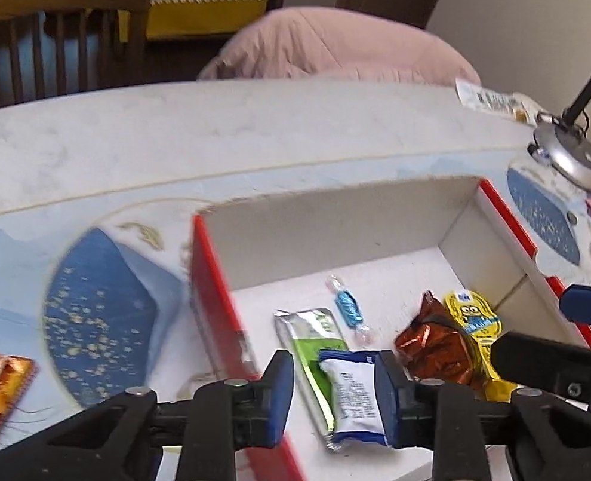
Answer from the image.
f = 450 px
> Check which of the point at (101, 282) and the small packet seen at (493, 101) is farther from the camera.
The small packet seen at (493, 101).
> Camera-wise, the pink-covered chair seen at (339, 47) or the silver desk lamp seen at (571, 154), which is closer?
The silver desk lamp.
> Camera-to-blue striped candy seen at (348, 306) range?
About 15.5 inches.
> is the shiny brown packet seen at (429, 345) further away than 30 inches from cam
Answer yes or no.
No.
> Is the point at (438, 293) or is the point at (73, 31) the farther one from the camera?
The point at (73, 31).
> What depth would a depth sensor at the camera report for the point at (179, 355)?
About 13.3 inches.
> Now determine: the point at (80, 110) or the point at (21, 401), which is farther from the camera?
The point at (80, 110).
